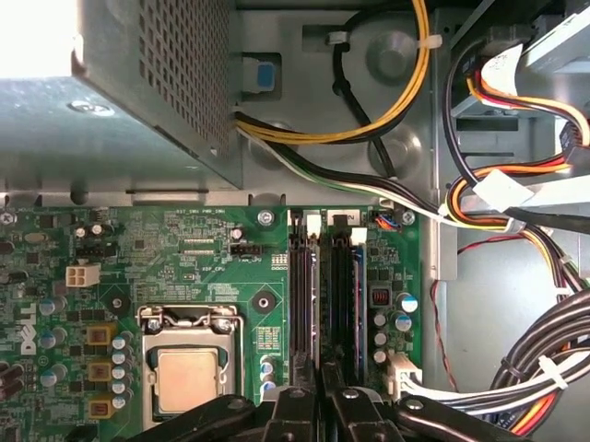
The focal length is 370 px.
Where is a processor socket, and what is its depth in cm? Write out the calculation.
Pixel: (186, 372)
Opposite edges: (142, 368), (244, 362)
Apparent size = sqrt((244 - 142)**2 + (368 - 362)**2) = 102 px
Physical size ~ 5.1 cm
Depth = focal length * physical size / apparent size = 370 * 5.1 / 102 = 18.5 cm
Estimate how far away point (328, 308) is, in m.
0.175
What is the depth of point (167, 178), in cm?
14.7
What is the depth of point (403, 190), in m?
0.180
